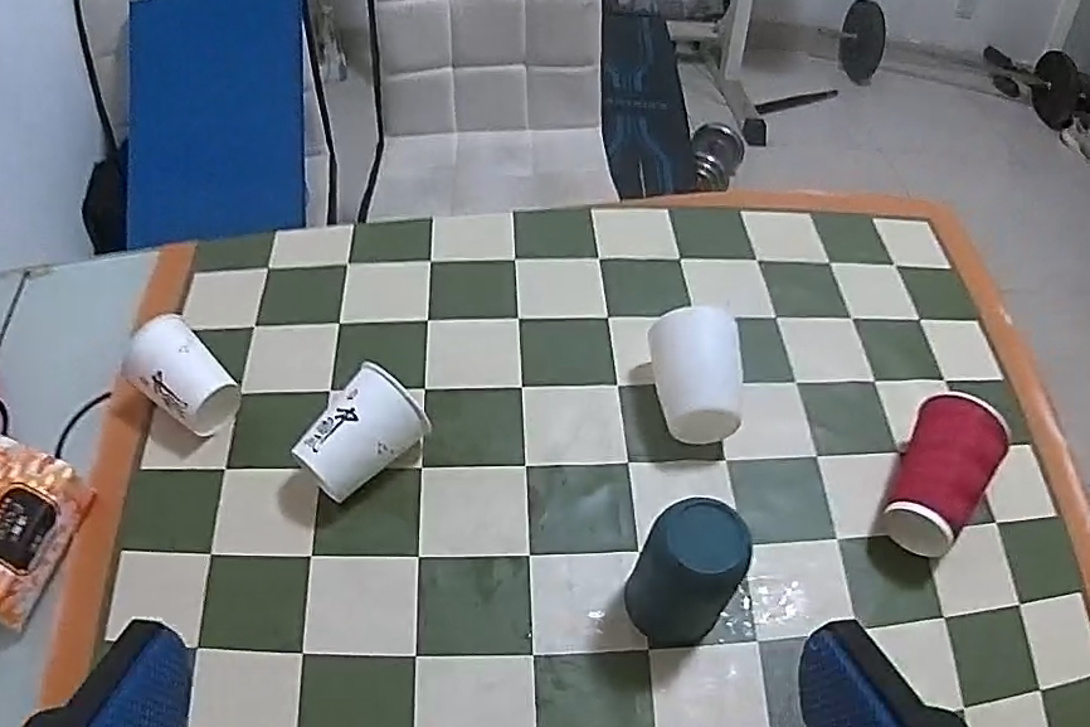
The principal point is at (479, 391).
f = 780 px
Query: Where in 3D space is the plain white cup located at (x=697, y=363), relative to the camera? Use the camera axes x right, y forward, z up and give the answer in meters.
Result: 0.155, 0.565, 0.030
